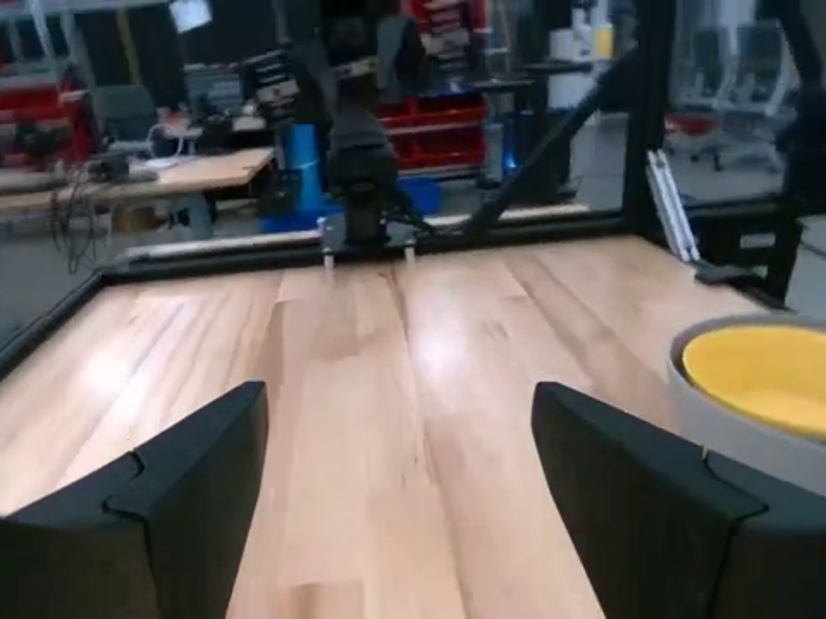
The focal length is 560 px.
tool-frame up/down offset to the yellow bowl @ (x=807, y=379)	down 0.107 metres
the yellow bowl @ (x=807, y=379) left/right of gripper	right
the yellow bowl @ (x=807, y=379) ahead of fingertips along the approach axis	0.228 metres
